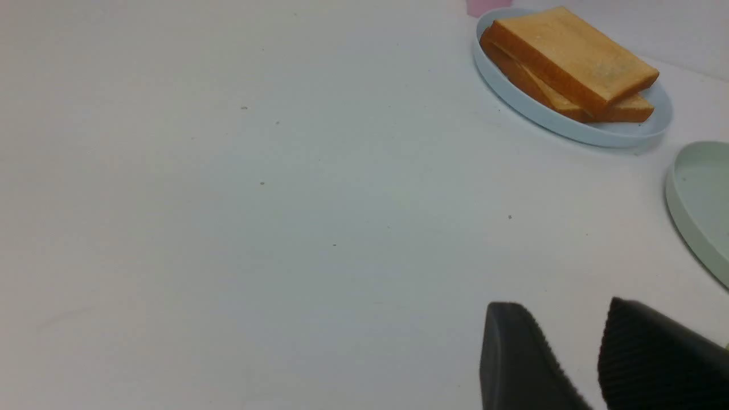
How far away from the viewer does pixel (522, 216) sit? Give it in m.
about 0.324 m

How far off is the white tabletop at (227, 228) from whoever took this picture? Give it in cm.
about 25.7 cm

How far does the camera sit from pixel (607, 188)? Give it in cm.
about 37.1 cm

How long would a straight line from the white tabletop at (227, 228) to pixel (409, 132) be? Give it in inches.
about 5.9 in

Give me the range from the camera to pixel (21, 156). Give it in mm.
about 253 mm

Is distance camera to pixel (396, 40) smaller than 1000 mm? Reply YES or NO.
YES

